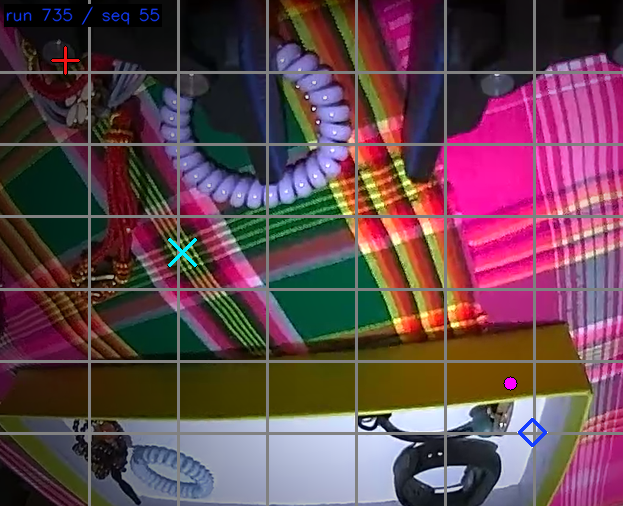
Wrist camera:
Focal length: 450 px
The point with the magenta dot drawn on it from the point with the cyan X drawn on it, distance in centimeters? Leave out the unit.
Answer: 12.2
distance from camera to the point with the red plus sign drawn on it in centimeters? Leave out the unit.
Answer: 7.1
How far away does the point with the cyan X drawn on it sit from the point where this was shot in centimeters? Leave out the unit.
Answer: 15.3
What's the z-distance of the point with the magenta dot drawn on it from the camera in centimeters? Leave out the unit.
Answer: 14.0
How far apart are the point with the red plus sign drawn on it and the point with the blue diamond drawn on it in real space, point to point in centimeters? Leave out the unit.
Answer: 24.1
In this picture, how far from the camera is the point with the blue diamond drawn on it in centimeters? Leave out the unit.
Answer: 19.9
